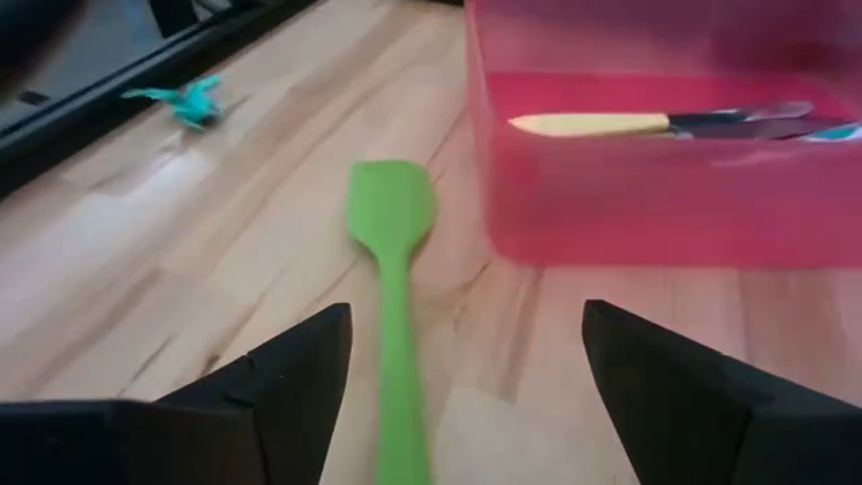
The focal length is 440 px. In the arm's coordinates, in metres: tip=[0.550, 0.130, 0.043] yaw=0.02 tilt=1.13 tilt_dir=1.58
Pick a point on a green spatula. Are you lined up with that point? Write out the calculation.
Green spatula: pixel (391, 216)
Spot straight below the gripper: (463, 409)
Gap right in the image ~ -0.029 m
Gap up in the image ~ 0.086 m
Image right, in the arm's axes = (cos(yaw), sin(yaw)) = (cos(0.02), sin(0.02)) = (1.000, 0.020)
Image up, in the arm's axes = (-sin(yaw), cos(yaw)) = (-0.020, 1.000)
Move = gap right * image right + gap up * image up = -0.029 * (1.000, 0.020) + 0.086 * (-0.020, 1.000) = (-0.031, 0.085) m
Goal = tip + move = (0.550, 0.130) + (-0.031, 0.085) = (0.519, 0.215) m
Length of the move = sqrt((-0.031)**2 + 0.085**2) = 0.090 m
Lined up (within 0.02 m)? 0.090 >= 0.02, so no
